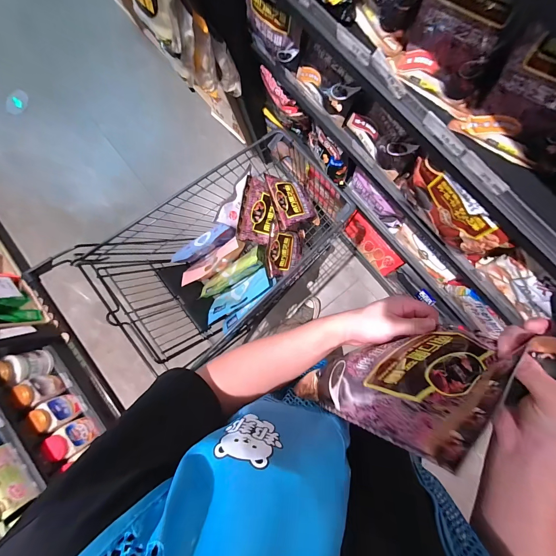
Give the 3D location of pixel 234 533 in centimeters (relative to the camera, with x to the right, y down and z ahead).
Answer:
(-2.6, 15.5, 17.2)

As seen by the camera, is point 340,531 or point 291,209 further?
point 291,209

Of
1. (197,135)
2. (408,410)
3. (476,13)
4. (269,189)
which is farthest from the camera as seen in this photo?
(197,135)

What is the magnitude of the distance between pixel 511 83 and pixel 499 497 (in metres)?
0.58

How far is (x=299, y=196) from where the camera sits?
995 mm

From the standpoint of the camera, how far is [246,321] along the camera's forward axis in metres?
0.92

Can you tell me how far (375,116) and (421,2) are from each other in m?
0.25

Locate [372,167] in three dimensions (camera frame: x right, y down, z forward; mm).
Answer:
(267, -314, 801)

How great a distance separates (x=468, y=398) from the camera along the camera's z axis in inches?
9.64

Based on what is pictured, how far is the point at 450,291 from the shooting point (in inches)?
36.65

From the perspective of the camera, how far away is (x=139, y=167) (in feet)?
5.56

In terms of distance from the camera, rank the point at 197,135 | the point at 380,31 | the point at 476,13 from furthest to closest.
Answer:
the point at 197,135 → the point at 380,31 → the point at 476,13

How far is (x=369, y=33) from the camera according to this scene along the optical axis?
1.843 feet

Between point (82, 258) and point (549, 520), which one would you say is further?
point (82, 258)

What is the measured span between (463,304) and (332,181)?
1.900ft

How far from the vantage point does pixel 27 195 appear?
159.8cm

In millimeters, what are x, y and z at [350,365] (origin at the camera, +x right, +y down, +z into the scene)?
(94, 113, 365)

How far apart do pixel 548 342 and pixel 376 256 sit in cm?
98.3

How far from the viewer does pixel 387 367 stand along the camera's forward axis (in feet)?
1.05

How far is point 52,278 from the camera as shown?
1.45 metres

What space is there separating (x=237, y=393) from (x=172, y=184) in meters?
1.52

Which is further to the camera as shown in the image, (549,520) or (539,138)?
(539,138)

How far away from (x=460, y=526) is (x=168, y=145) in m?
1.99
